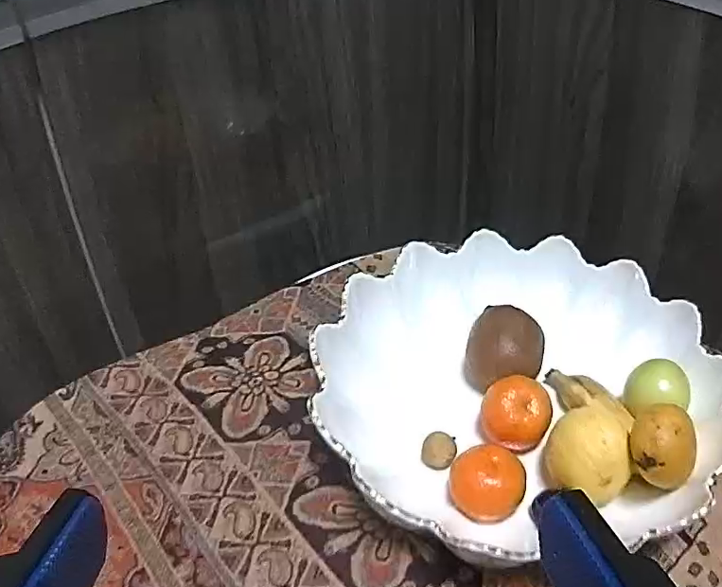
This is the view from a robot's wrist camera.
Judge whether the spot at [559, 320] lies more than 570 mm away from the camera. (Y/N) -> N
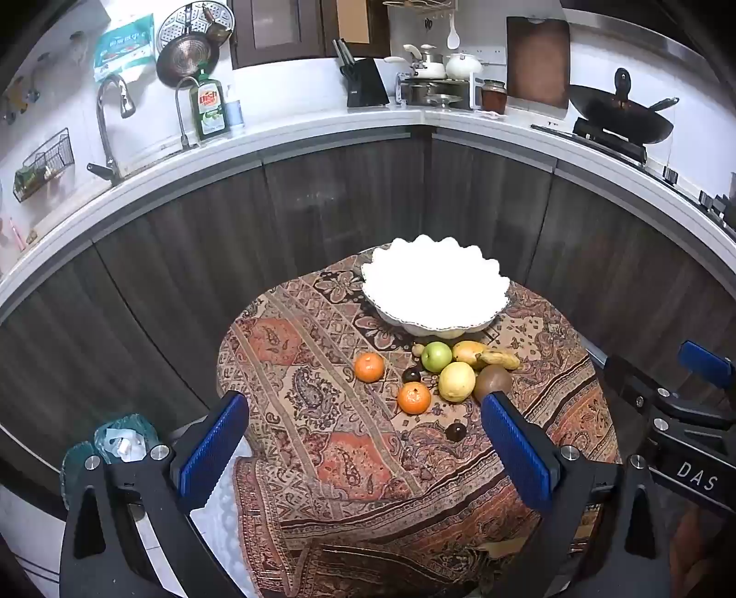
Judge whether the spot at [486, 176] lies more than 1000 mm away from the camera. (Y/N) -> N
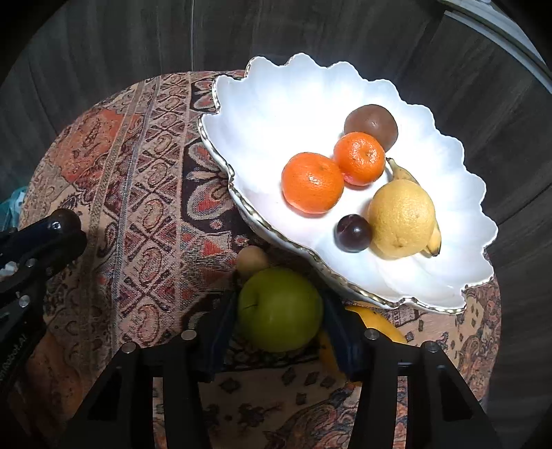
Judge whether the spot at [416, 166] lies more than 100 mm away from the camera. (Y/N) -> Y
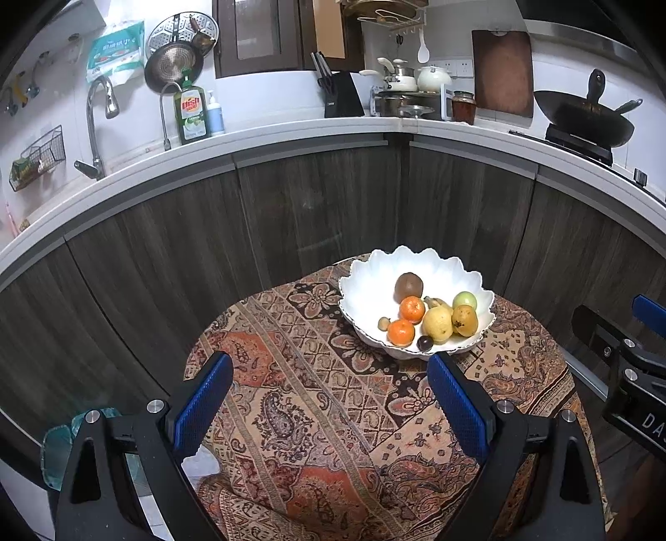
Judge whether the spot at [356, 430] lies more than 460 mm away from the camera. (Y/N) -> N
